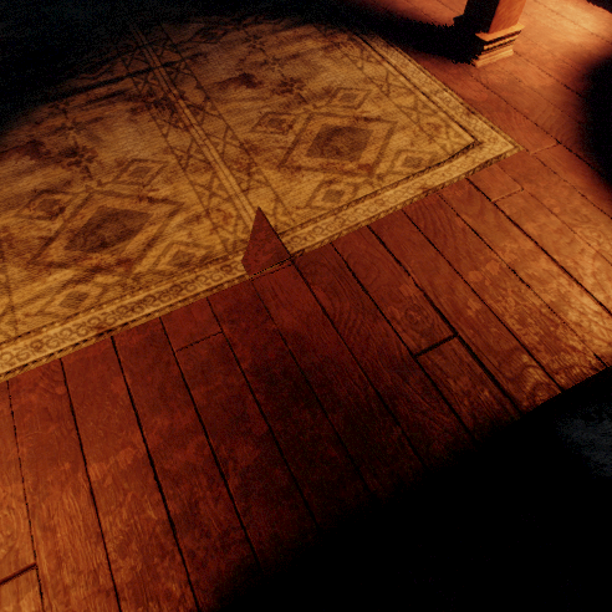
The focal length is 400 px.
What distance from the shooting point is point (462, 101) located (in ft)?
9.17

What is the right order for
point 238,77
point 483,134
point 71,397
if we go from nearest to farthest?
point 71,397 → point 483,134 → point 238,77

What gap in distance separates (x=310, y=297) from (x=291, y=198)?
68 cm

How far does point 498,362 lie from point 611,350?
21.5 inches

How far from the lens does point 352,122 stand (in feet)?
8.82

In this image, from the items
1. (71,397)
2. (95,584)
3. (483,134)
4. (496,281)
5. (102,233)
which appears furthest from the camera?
(483,134)

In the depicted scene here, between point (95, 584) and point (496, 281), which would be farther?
point (496, 281)

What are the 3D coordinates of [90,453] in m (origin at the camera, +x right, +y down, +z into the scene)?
(-0.92, 0.62, 1.69)

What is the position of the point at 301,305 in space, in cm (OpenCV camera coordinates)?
(-2, 0, 203)

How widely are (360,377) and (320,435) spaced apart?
32cm

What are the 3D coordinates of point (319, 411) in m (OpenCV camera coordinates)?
(0.06, 0.46, 1.77)

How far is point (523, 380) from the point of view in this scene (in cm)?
184

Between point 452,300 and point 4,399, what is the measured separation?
2181mm

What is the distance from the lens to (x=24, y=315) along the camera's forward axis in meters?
1.98

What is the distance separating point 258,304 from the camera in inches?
80.1

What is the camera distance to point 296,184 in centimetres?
241

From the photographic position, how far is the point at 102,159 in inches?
99.3

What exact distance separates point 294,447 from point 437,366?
752 millimetres

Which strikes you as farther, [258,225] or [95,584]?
[258,225]

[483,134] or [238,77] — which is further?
[238,77]

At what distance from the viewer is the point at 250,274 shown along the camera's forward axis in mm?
2097

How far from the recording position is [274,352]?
1.91 metres

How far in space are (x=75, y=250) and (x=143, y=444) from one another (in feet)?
3.84
